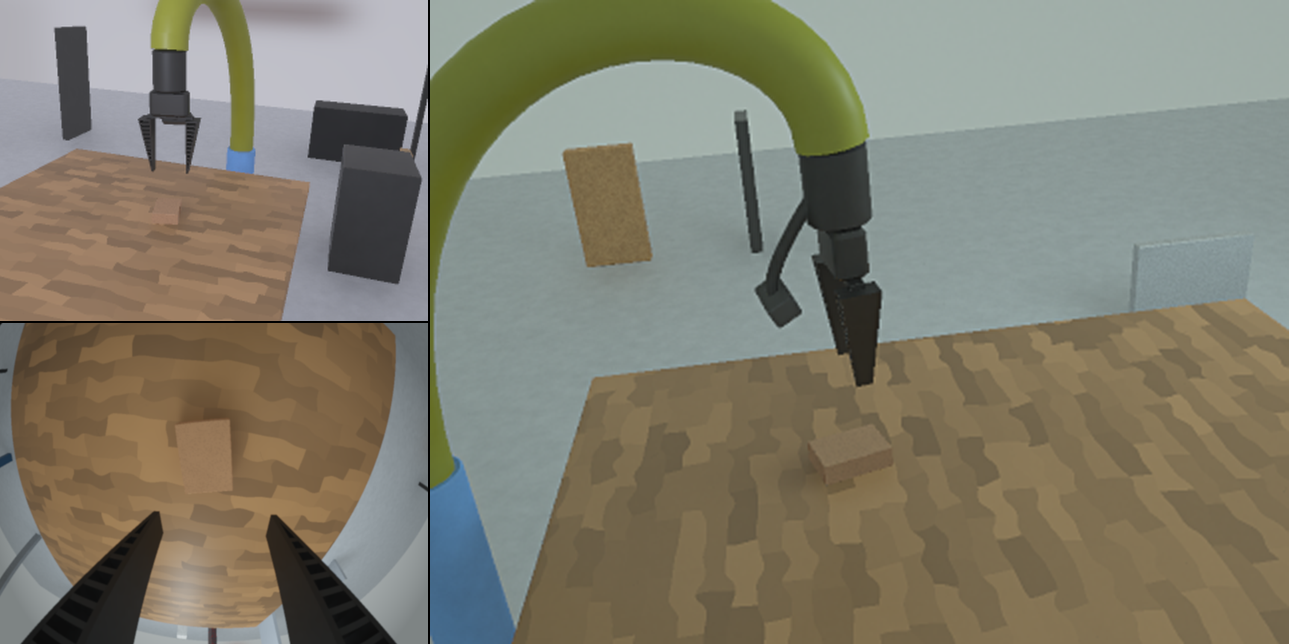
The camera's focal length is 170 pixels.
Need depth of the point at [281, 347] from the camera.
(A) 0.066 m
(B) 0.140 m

(B) 0.140 m

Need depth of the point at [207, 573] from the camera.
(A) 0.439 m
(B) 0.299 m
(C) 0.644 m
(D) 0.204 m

(B) 0.299 m

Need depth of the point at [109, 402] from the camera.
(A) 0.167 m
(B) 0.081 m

(A) 0.167 m

